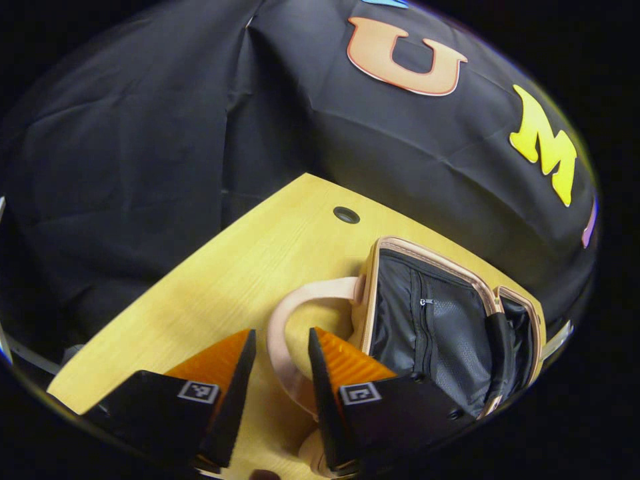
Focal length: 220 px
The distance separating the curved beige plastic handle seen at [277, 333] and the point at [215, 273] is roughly 9.5 centimetres.
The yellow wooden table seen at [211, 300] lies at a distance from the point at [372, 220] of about 32.7 centimetres.
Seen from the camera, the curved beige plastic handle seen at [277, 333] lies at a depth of 13.7 centimetres.
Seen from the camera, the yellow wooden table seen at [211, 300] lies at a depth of 16.1 centimetres.
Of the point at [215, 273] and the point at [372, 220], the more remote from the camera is the point at [372, 220].
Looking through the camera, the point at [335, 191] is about 45.8 centimetres away.
